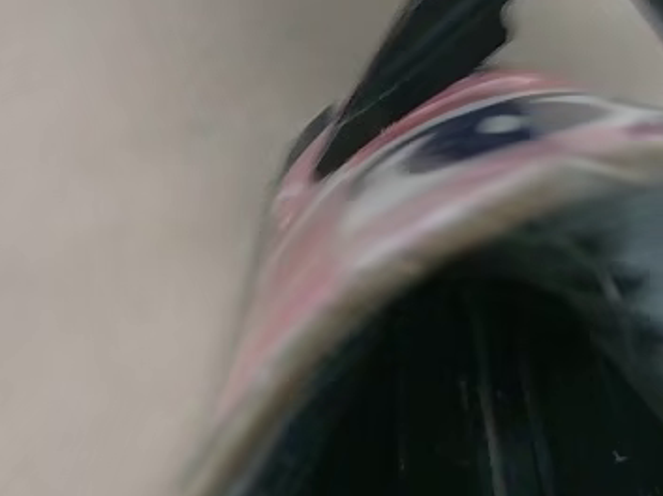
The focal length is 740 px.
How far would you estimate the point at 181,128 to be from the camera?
172 millimetres

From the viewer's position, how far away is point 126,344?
0.17m

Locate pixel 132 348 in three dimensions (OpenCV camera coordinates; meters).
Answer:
(-0.044, 0.022, 0.169)

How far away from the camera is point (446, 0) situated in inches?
4.81

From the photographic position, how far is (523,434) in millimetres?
61

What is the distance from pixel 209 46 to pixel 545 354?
0.422 feet

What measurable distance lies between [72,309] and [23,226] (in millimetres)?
20

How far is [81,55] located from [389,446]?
0.13 meters

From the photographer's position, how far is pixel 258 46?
17.7 cm

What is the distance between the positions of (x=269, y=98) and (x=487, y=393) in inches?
4.98

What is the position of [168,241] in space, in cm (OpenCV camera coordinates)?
(-3.7, -0.2, 17.1)

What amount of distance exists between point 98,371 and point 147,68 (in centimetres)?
6.8

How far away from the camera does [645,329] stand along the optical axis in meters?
0.08

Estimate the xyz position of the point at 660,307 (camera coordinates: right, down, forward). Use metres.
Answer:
(0.037, 0.007, 0.079)

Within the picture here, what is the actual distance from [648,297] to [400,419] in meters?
0.04

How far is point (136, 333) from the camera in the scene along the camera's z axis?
0.556 ft

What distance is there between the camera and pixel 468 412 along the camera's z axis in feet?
0.21

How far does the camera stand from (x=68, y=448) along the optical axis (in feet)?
0.54
